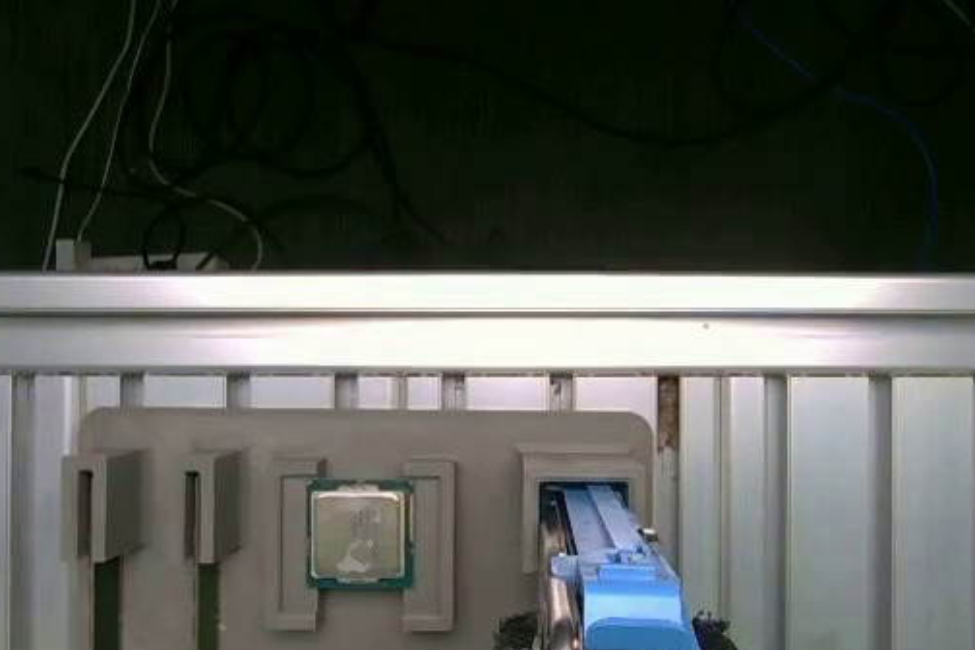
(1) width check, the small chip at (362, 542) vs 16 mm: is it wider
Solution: yes
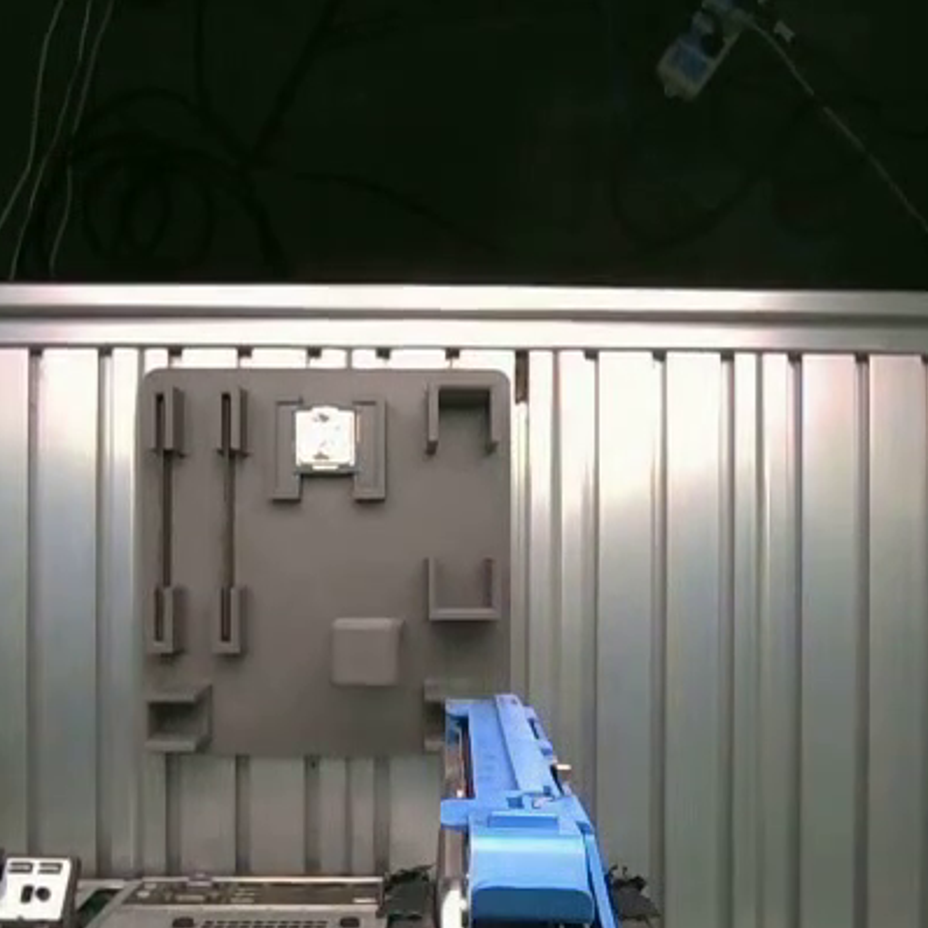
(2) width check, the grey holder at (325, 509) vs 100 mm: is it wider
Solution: yes
